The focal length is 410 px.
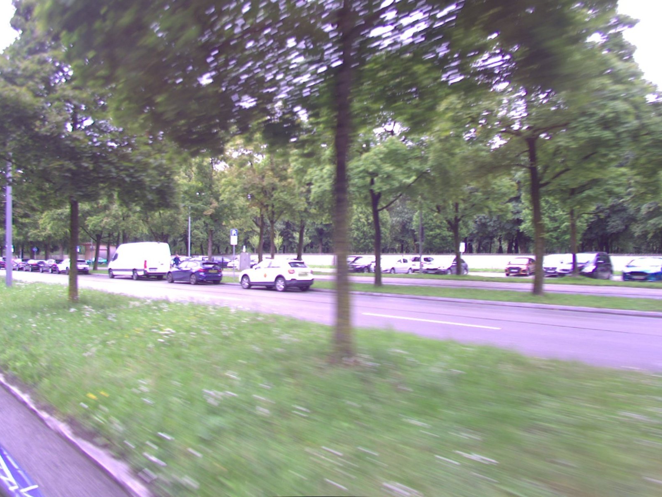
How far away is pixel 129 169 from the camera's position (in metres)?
9.67

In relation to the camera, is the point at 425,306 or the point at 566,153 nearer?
the point at 425,306

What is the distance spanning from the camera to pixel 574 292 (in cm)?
1662

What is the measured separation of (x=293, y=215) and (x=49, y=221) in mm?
26270

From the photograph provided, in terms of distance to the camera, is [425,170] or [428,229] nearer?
[425,170]

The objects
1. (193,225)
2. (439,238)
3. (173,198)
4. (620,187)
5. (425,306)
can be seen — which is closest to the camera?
(173,198)

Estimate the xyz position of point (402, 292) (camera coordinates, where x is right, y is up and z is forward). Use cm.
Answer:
(320, -190, 1853)

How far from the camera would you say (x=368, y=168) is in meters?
16.1

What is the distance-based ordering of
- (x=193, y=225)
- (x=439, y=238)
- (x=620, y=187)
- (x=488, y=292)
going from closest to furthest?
(x=488, y=292) < (x=620, y=187) < (x=439, y=238) < (x=193, y=225)

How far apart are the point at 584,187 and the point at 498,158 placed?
8.96 m

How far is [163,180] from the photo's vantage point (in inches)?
391

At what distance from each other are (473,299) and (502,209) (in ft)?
42.8

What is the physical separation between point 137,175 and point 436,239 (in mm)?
42747

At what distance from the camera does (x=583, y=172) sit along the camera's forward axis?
682 inches

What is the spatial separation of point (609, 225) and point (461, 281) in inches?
1558

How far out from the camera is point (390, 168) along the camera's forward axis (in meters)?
15.9

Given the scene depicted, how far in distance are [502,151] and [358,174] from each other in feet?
17.4

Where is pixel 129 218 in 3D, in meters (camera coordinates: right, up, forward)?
(-18.68, 2.69, 37.84)

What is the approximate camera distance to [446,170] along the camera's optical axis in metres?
17.9

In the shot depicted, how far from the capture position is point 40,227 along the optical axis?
45.7 metres

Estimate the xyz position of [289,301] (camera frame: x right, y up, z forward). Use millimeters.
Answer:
(-1473, -1816, 14553)

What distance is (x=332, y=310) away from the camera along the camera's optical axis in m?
11.9

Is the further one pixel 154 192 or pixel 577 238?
pixel 577 238
